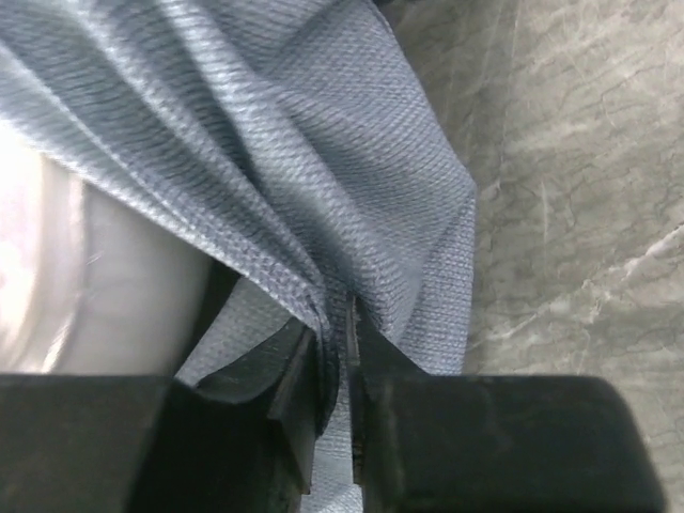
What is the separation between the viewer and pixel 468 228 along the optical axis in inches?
7.25

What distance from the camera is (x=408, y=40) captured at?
0.242 meters

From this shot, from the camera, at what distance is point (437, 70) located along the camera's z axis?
233mm

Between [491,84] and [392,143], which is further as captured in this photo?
[491,84]

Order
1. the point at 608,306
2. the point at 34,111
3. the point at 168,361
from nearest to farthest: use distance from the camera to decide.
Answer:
1. the point at 34,111
2. the point at 168,361
3. the point at 608,306

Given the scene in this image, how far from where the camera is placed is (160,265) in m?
0.142

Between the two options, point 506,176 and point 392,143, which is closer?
point 392,143

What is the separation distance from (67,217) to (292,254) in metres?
0.068

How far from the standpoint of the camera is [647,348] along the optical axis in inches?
7.19

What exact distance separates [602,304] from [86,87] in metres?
0.214

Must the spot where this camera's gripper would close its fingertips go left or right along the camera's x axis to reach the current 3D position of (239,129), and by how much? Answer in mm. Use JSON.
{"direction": "left", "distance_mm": 27}

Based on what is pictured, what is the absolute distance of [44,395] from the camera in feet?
0.109

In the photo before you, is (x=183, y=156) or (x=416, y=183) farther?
(x=416, y=183)

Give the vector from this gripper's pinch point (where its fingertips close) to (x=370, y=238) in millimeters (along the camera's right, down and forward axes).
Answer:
(12, -23, -16)

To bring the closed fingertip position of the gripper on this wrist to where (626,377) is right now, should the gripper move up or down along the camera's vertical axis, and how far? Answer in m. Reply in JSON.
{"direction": "down", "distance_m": 0.037}

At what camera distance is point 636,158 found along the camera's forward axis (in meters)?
0.187

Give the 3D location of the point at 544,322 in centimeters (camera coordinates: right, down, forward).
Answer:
(9.4, 3.3, 20.3)

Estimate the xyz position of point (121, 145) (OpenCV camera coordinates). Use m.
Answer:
(-0.062, -0.029, 0.112)

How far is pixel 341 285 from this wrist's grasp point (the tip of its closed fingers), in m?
0.013

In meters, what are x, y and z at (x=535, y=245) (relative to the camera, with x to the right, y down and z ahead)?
(0.091, -0.005, 0.206)

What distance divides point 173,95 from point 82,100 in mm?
23

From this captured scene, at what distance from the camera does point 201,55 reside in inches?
4.51

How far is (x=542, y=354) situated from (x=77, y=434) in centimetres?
20.9

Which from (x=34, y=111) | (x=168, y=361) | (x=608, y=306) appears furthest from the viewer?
(x=608, y=306)

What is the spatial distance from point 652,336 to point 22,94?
241 mm

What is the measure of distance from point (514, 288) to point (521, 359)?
1.40 inches

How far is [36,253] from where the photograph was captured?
4.94 inches
